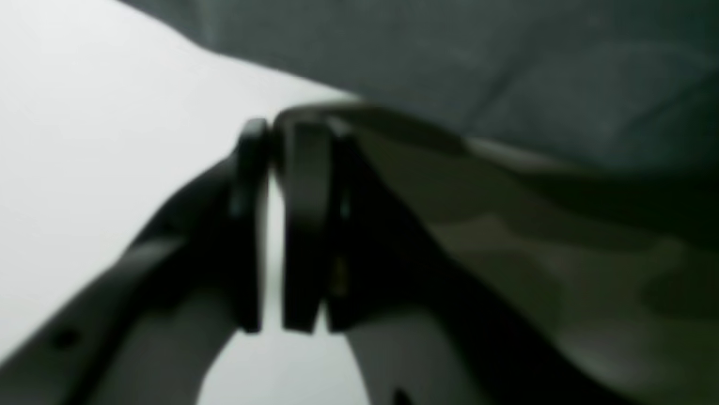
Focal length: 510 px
> What's the z-distance of the spot at pixel (539, 296) from the camera? Tell me briefly.
14.7 centimeters or so.
> Quick one: the spot at pixel (717, 142) or the spot at pixel (587, 208), which is farther out from the camera? Tell me briefly.
The spot at pixel (587, 208), it's more distant.
> What's the additional depth of the spot at pixel (561, 262) compared with the spot at pixel (186, 221)? Tell me briefly.
6.1 centimeters.
> From this vantage point, how far off is the spot at pixel (626, 223)? Tell me briefly.
The spot at pixel (626, 223) sits about 13.4 centimeters away.
> Straight-line distance, the spot at pixel (539, 296) to the spot at pixel (561, 262)? Tell me briefly.
About 1.2 centimeters apart.
> Estimate depth: the spot at pixel (560, 278). Tell me briefly.
14.4 centimeters or so.
> Between the spot at pixel (626, 223) and the spot at pixel (186, 221), what's the distance? Tell me briefly.
My estimate is 10.7 centimeters.
